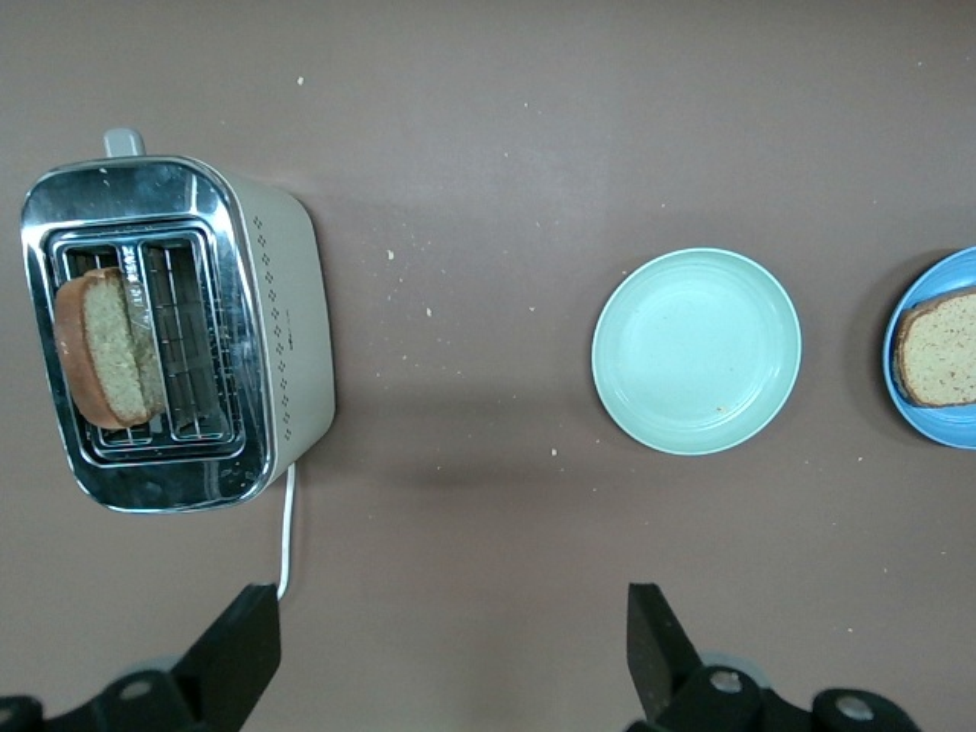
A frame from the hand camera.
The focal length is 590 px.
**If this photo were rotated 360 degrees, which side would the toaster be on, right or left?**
left

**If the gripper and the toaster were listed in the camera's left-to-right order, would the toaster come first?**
yes

